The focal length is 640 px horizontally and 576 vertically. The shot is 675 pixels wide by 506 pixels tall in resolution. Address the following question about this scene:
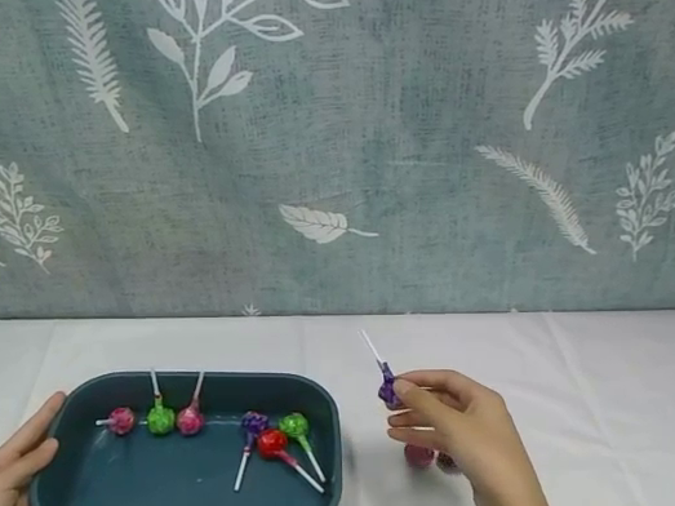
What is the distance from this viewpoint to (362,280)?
705 mm

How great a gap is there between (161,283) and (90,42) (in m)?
0.301

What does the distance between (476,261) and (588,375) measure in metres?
0.173

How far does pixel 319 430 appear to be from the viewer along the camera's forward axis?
23.59 inches

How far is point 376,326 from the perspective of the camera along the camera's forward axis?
29.30 inches

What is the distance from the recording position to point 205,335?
2.340 feet

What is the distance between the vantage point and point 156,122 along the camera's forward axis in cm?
54.4

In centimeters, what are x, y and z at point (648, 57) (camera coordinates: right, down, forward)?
(26.1, -18.5, 56.2)

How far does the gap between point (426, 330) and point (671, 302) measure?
0.283 m

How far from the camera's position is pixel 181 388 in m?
0.582

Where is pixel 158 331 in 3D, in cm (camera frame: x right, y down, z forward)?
(-20.6, 10.0, 71.8)

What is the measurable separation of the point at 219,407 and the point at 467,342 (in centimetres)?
29.0

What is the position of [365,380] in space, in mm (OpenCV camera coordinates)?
(27, 145, 667)

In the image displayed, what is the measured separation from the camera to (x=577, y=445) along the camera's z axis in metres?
0.625

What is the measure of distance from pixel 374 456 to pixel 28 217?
421 millimetres

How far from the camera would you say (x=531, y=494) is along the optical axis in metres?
0.418

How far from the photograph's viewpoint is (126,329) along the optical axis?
0.721 meters
